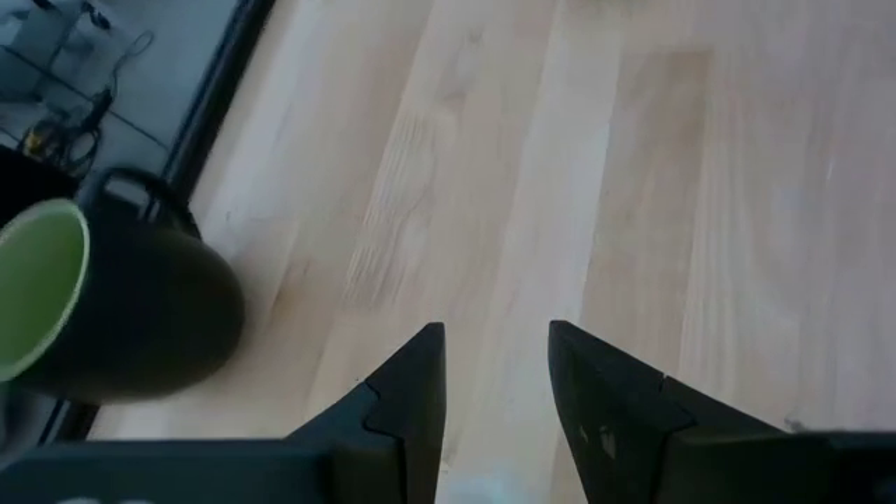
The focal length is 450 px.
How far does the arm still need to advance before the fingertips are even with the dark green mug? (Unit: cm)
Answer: 9.1 centimetres
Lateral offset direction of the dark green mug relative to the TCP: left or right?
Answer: left
